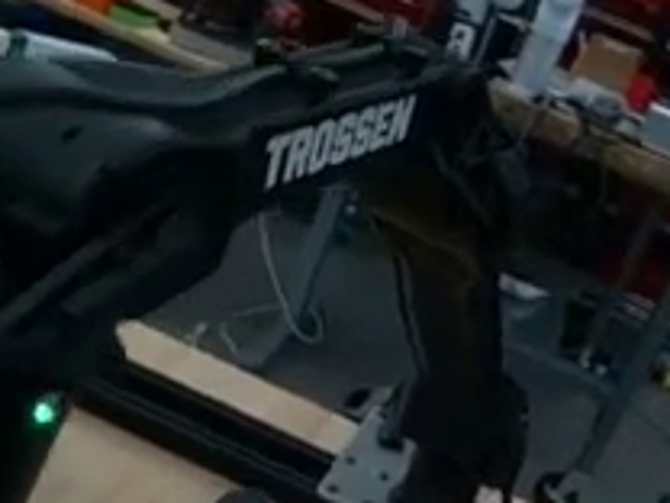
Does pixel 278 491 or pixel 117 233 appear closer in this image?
pixel 117 233

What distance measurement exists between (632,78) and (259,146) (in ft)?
9.93

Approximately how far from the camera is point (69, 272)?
10.51 inches

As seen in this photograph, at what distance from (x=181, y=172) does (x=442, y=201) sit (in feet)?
0.74

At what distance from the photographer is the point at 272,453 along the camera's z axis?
0.81 metres

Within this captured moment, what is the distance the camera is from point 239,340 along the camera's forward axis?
3284 millimetres

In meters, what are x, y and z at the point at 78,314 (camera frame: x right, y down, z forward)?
(-0.063, 0.016, 0.264)

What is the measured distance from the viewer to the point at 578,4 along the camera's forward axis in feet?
8.65

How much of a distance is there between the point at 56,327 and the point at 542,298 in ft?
12.45

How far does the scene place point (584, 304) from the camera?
371.7 centimetres

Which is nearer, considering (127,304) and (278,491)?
(127,304)

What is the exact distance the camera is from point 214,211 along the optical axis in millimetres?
300

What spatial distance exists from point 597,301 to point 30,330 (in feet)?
11.46

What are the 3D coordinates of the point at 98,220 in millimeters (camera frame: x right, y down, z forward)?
(-61, -7, 276)

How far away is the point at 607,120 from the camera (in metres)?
2.77

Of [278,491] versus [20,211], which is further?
[278,491]

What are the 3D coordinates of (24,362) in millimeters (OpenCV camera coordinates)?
(-76, 28, 260)

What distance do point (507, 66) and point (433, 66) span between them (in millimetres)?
2366

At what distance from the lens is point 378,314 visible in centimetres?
391.2

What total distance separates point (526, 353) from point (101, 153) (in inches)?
148.35

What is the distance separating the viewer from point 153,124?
29.9 cm
